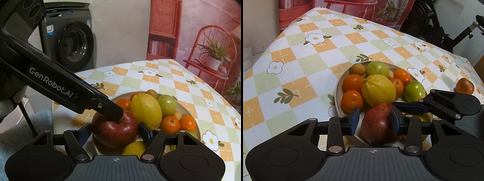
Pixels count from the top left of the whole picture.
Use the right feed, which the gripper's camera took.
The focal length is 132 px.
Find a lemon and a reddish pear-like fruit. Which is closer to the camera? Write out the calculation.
Lemon: at (378, 90), depth ≈ 19.7 cm
Reddish pear-like fruit: at (464, 86), depth ≈ 33.3 cm
Compare the depths: 19.7 < 33.3
Closer to the camera: lemon
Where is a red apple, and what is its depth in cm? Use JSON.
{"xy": [377, 126], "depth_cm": 13.8}
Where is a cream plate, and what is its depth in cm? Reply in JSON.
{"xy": [337, 90], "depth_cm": 21.3}
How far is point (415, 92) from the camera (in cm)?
24.9
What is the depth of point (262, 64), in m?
0.213
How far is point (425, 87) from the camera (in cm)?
33.7
